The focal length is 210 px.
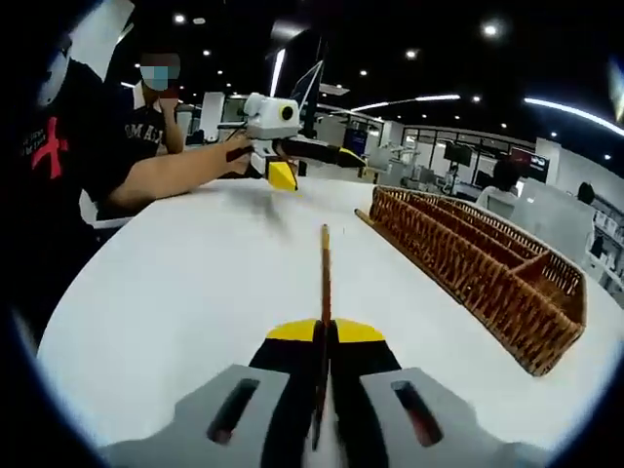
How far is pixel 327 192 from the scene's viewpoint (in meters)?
0.475

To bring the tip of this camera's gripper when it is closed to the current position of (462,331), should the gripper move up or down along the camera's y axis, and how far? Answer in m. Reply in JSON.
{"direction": "down", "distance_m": 0.029}

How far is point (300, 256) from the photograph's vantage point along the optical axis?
0.662ft

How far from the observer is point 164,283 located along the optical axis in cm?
12.3

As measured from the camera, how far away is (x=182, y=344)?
0.084m

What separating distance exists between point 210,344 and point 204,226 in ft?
0.550

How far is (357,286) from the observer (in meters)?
0.171

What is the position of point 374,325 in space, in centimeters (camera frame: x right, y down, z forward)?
(3.7, 6.9, 13.0)

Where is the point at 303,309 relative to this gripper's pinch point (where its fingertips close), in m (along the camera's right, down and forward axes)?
(-0.025, 0.002, 0.009)

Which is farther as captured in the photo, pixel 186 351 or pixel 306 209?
pixel 306 209

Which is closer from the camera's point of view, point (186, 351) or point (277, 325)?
point (186, 351)

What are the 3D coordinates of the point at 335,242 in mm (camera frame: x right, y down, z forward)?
(16, 17, 245)

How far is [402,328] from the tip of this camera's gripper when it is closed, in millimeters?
50

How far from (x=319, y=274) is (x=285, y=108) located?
0.815ft

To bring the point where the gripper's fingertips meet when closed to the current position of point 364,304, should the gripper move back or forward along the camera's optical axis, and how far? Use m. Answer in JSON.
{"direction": "forward", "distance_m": 0.022}

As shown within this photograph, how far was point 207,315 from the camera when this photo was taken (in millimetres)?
111

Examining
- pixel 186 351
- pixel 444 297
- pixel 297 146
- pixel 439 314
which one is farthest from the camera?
pixel 297 146

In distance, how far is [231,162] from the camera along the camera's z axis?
325 millimetres

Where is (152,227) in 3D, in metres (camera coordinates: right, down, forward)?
(-0.213, 0.000, 0.192)

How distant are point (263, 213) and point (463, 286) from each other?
271 mm

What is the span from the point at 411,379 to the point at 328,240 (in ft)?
0.656

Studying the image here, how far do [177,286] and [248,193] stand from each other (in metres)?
0.277

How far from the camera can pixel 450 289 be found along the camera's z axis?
0.166m

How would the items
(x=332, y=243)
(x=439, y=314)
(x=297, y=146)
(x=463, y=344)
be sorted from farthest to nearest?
(x=297, y=146) → (x=332, y=243) → (x=439, y=314) → (x=463, y=344)

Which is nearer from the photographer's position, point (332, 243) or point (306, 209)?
point (332, 243)

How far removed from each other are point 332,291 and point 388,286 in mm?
54

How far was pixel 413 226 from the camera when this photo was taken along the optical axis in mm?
230
